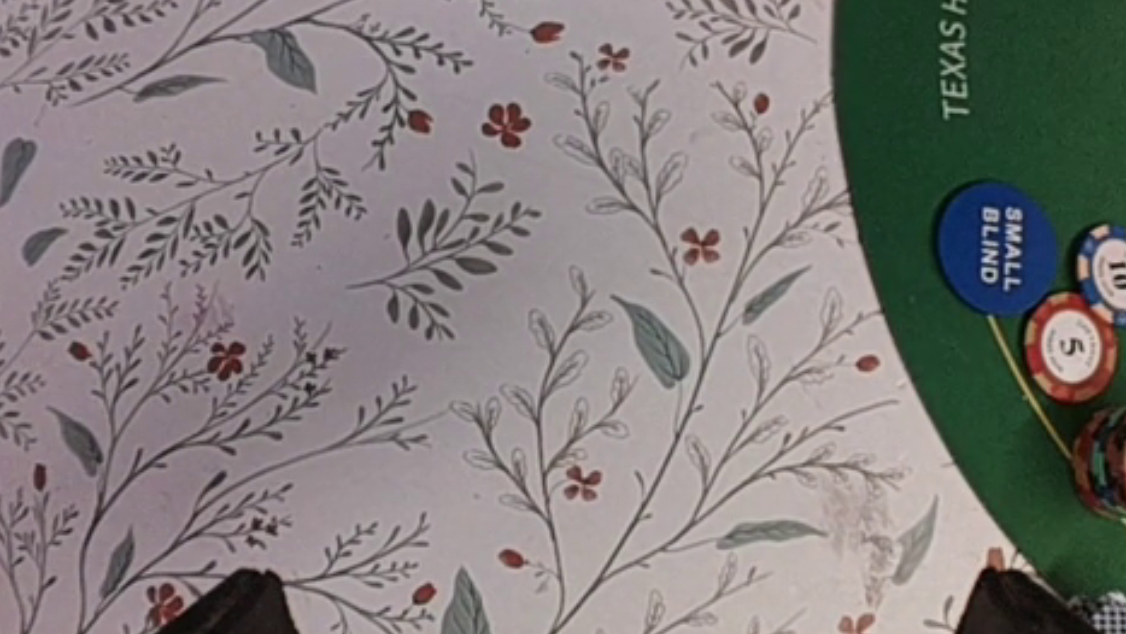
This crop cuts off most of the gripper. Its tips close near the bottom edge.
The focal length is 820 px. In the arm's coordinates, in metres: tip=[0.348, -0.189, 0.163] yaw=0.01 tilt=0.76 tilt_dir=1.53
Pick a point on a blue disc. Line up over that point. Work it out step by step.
Blue disc: pixel (994, 249)
Spot straight below the gripper: (606, 533)
Error right in the picture: about 0.136 m
Error up in the picture: about 0.091 m
Picture right, in the arm's axes = (cos(yaw), sin(yaw)) = (cos(0.01), sin(0.01)) = (1.000, 0.010)
Picture up, in the arm's axes = (-sin(yaw), cos(yaw)) = (-0.010, 1.000)
Move = error right * picture right + error up * picture up = 0.136 * (1.000, 0.010) + 0.091 * (-0.010, 1.000) = (0.135, 0.092) m
Goal = tip + move = (0.348, -0.189) + (0.135, 0.092) = (0.483, -0.097) m
Distance to move = sqrt(0.135^2 + 0.092^2) = 0.163 m
Lined up already (within 0.02 m)? 0.163 >= 0.02, so no
